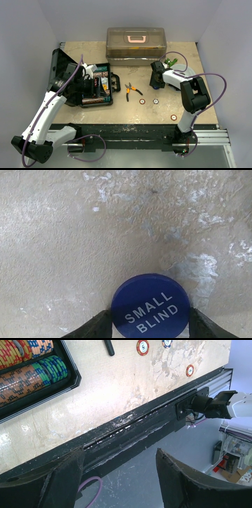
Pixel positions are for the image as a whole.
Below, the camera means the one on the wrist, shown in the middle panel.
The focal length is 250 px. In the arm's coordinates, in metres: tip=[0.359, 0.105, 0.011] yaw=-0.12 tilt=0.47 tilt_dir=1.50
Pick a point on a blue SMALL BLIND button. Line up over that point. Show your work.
Blue SMALL BLIND button: pixel (150, 308)
Spot straight below the gripper: (149, 316)
Gap right in the image ≈ 0.001 m
Gap up in the image ≈ 0.008 m
Image right, in the arm's axes = (cos(yaw), sin(yaw)) = (cos(-0.12), sin(-0.12)) = (0.993, -0.120)
Image up, in the arm's axes = (-sin(yaw), cos(yaw)) = (0.120, 0.993)
Move = gap right × image right + gap up × image up = 0.001 × (0.993, -0.120) + 0.008 × (0.120, 0.993) = (0.002, 0.008) m
Goal = tip + move = (0.359, 0.105) + (0.002, 0.008) = (0.361, 0.113) m
Distance to move = √(0.002² + 0.008²) = 0.008 m
Lined up before moving (within 0.02 m)? 0.008 < 0.02, so yes
